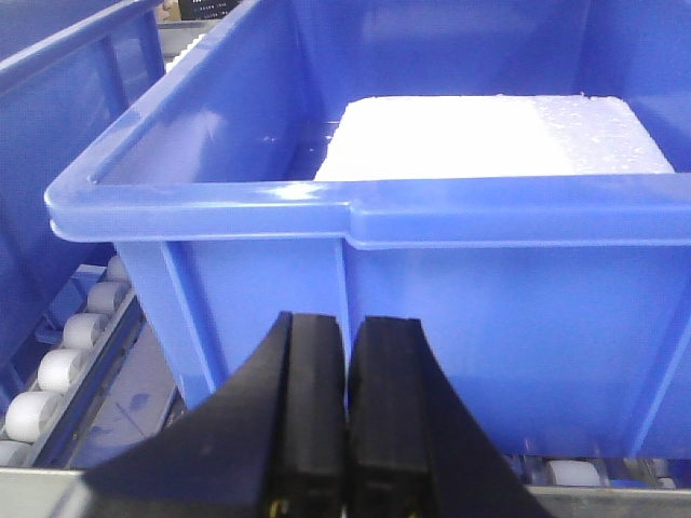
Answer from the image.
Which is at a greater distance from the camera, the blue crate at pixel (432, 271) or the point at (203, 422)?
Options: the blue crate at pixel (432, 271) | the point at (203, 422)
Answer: the blue crate at pixel (432, 271)
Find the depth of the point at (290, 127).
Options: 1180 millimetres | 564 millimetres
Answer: 564 millimetres
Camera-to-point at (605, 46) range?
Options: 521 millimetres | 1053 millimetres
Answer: 521 millimetres
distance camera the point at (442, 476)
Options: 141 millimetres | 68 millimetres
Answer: 68 millimetres
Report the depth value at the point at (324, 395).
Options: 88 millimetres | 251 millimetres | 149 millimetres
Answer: 88 millimetres
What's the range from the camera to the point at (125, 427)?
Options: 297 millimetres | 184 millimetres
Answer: 297 millimetres
